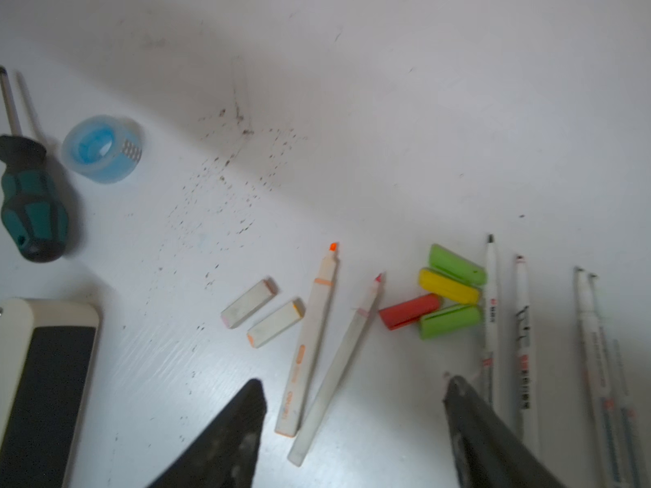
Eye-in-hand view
Looking at this photo, what's the depth of the blue tape roll @ (x=101, y=148) in inches?
10.3 inches
Straight-line distance, the pale blue stapler @ (x=32, y=380) to the blue tape roll @ (x=101, y=148) in inches?
6.9 inches
which one closer to camera, the green-and-black screwdriver @ (x=32, y=203) or the pale blue stapler @ (x=32, y=380)?
the pale blue stapler
distance camera the spot at (x=439, y=344)
I need it in inches.
7.2 inches
Checking: how far is the spot at (x=458, y=147) from my camera right now in inches?
8.5 inches
